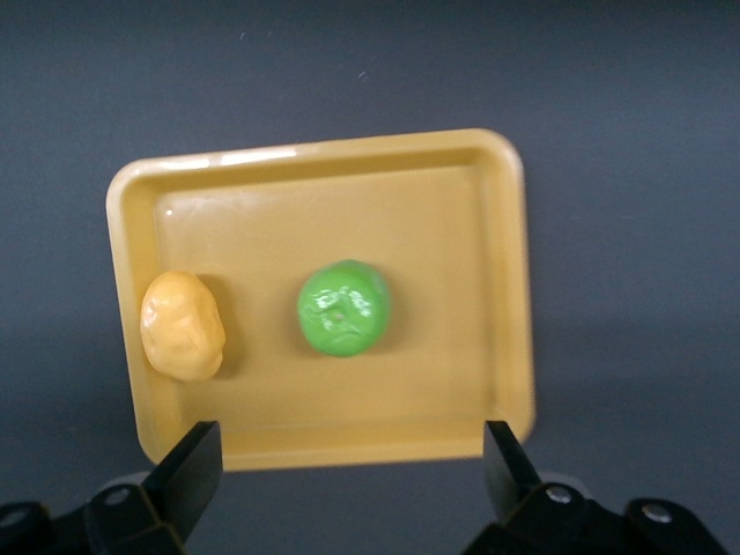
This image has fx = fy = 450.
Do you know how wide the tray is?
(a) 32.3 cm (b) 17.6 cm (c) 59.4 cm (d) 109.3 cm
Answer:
(a) 32.3 cm
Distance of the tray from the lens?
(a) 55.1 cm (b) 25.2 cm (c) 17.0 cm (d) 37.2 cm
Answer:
(d) 37.2 cm
